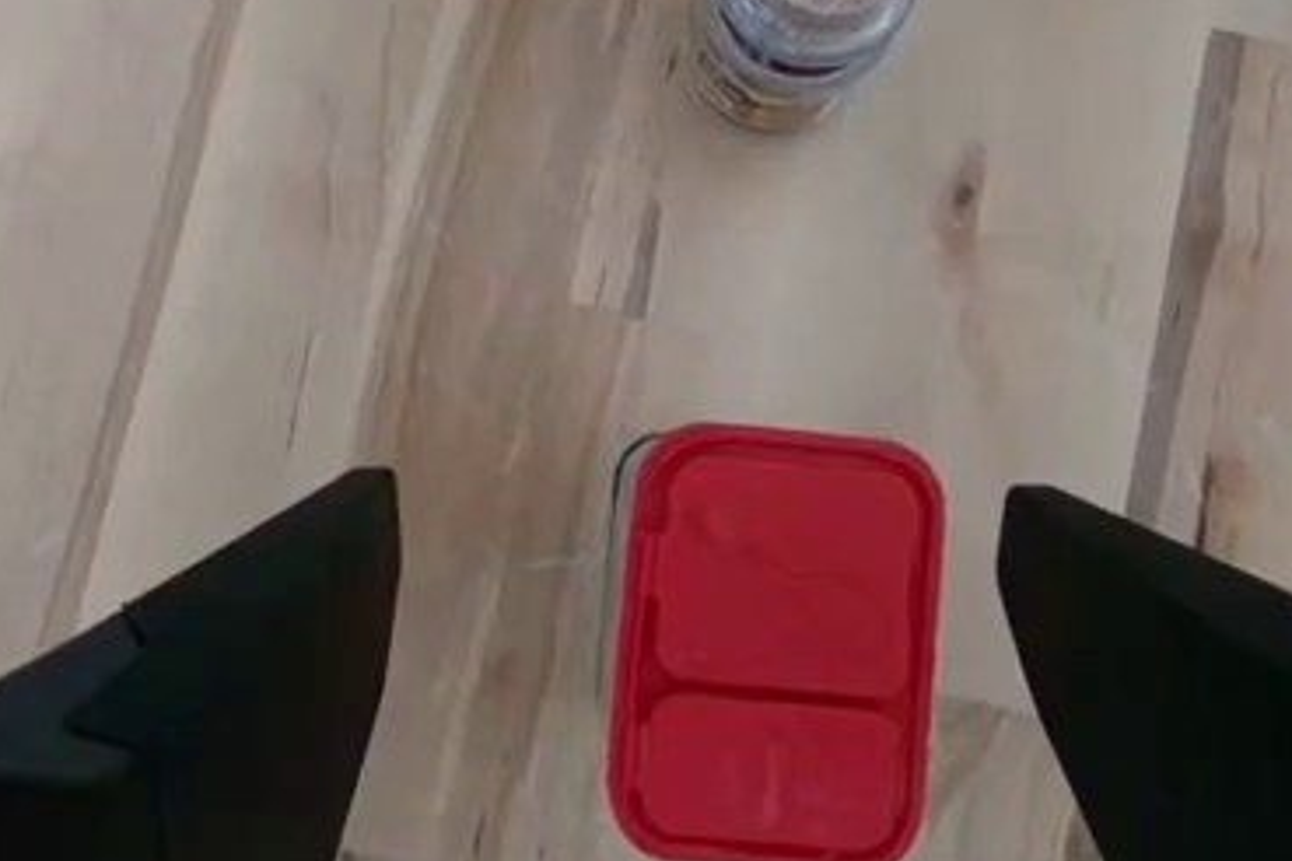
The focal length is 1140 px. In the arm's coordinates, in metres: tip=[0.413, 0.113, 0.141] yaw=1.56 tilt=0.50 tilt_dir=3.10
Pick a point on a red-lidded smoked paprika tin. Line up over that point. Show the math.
Red-lidded smoked paprika tin: at (779, 519)
Where the gripper would land: (662, 514)
Gap right in the image ≈ 0.018 m
Gap up in the image ≈ -0.001 m
Image right, in the arm's axes = (cos(yaw), sin(yaw)) = (cos(1.56), sin(1.56)) = (0.011, 1.000)
Image up, in the arm's axes = (-sin(yaw), cos(yaw)) = (-1.000, 0.011)
Move = gap right × image right + gap up × image up = 0.018 × (0.011, 1.000) + (-0.001) × (-1.000, 0.011) = (0.001, 0.018) m
Target = tip + move = (0.413, 0.113) + (0.001, 0.018) = (0.414, 0.131) m
Distance to move = √(0.001² + 0.018²) = 0.018 m
Lined up before moving (within 0.02 m)? 0.018 < 0.02, so yes
